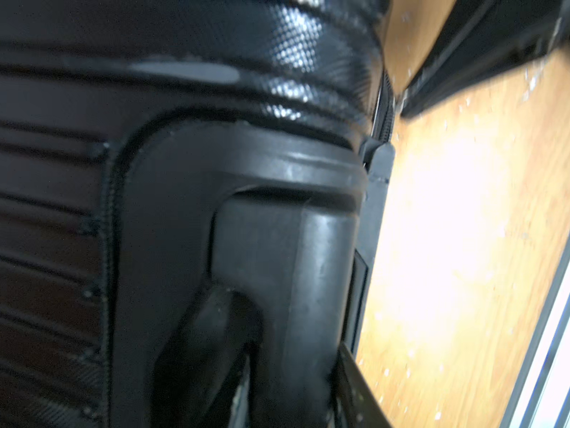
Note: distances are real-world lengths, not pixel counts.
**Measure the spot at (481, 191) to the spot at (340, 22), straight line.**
26.6 centimetres

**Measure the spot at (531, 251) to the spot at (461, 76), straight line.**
22.2 centimetres

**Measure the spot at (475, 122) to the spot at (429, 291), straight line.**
17.2 centimetres

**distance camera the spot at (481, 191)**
24.8 centimetres

